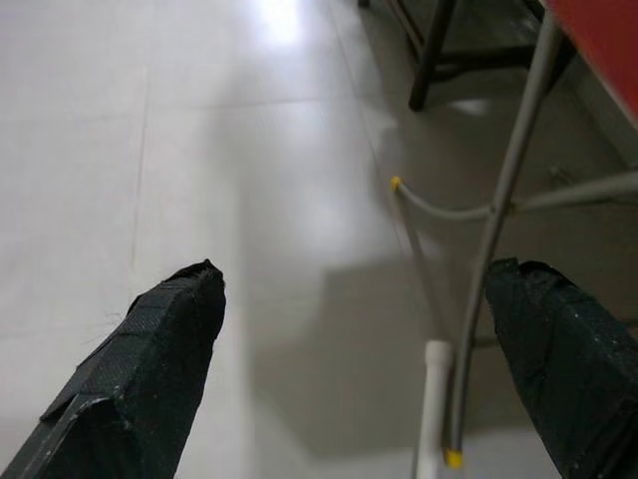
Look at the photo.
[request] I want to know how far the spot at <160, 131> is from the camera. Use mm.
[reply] about 1050 millimeters
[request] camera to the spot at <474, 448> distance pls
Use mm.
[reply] about 720 millimeters
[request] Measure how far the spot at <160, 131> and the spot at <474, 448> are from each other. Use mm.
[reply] about 992 millimeters
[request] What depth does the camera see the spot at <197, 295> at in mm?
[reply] about 88 millimeters
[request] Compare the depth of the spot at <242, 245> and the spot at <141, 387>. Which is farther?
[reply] the spot at <242, 245>
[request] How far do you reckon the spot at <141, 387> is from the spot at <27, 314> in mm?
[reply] about 941 millimeters
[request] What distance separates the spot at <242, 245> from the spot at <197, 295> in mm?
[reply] about 818 millimeters
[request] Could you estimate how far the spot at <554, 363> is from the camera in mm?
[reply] about 75 millimeters
